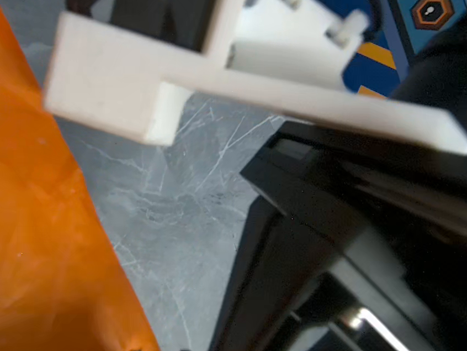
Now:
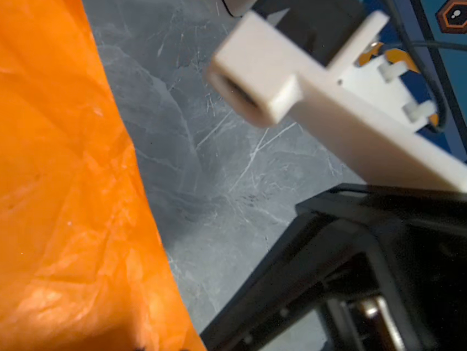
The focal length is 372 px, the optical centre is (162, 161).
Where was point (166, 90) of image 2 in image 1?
hidden
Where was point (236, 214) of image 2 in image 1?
[203, 212]
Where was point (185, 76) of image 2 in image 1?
hidden
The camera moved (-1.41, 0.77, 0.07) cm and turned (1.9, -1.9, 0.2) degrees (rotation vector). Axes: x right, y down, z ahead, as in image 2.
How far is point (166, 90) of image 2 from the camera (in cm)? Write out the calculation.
Same point in image 1: hidden, so can't triangulate
Estimated depth ≈ 24.0 cm
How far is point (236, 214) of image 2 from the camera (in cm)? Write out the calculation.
Same point in image 1: (203, 212)
Lens distortion: small
Without the rotation = (203, 212) rotated by (-1.9, 1.9, -0.2) degrees = (216, 225)
Parallax in x = 216 - 236 = -20 px
Pixels from centre = 216 - 162 = 54 px
Depth = (focal length × move right - pixels from centre × move ahead) / parallax = (372 × (-1.41) - 54 × 0.07) / (-20) = (-524.52 - 3.78) / (-20) = -528.3 / (-20) = 26.4 cm
